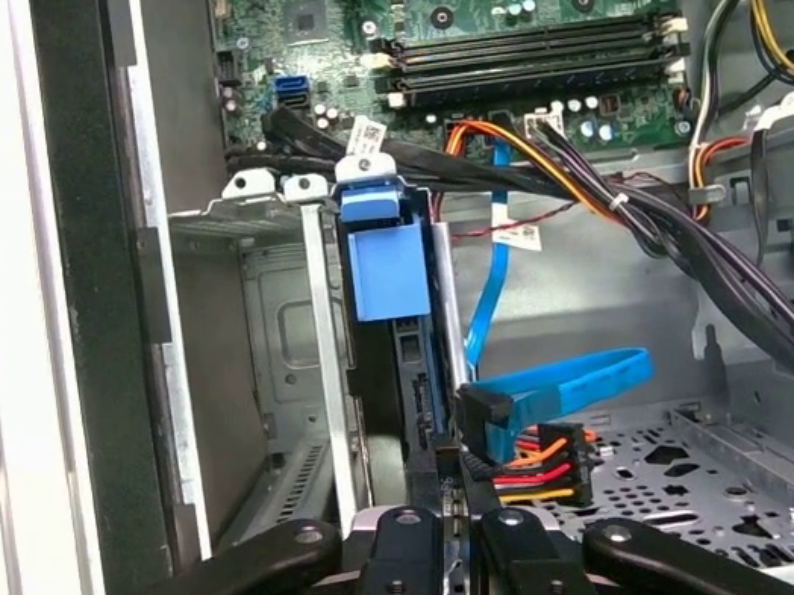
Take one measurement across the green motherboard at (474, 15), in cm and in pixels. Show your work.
Actual size ≈ 23.3 cm
Opposite edges: (212, 15), (664, 15)
Size in pixels = 664 - 212 = 452 px
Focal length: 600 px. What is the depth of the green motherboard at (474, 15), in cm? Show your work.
Depth = focal length × actual size / size in pixels = 600 × 23.3 / 452 = 30.9 cm
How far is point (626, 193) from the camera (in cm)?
26.3
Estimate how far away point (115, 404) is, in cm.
15.6
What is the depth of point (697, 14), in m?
0.323
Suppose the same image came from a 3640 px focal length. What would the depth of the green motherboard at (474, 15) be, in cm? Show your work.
Depth = focal length × actual size / size in pixels = 3640 × 23.3 / 452 = 187.6 cm
